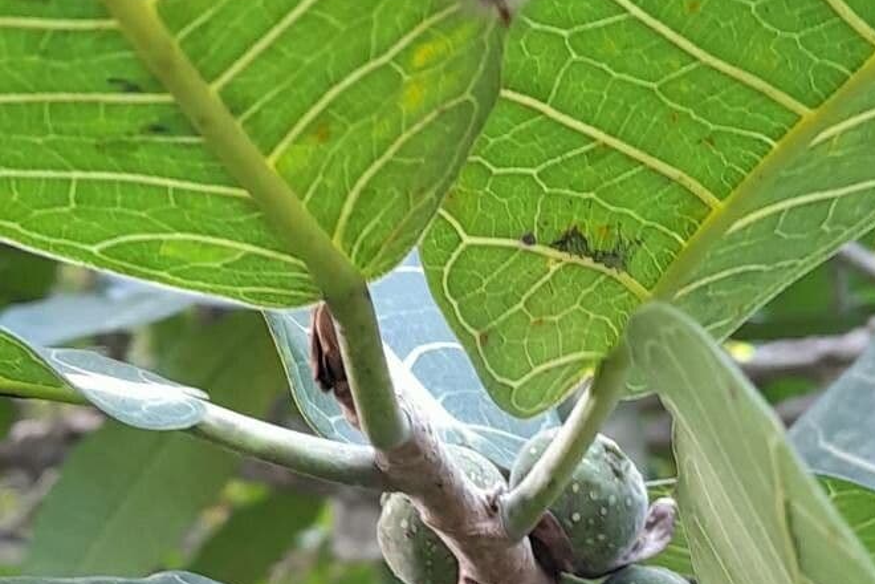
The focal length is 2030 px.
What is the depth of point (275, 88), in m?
0.205
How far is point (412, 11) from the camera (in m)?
0.202
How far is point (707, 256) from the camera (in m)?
0.240
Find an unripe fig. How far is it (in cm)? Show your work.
Position in the image: (419, 536)
Edges: (399, 578), (473, 451)
Span in the image = √((473 - 399)² + (578 - 451)²) = 147 px
Physical span ≈ 2.0 cm
Distance = focal length × physical span / span in the image = 2030 × 2.0 / 147 = 27.6 cm
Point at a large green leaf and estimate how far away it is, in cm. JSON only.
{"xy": [873, 530], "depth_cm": 30.6}
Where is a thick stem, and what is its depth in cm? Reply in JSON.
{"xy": [469, 527], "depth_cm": 25.5}
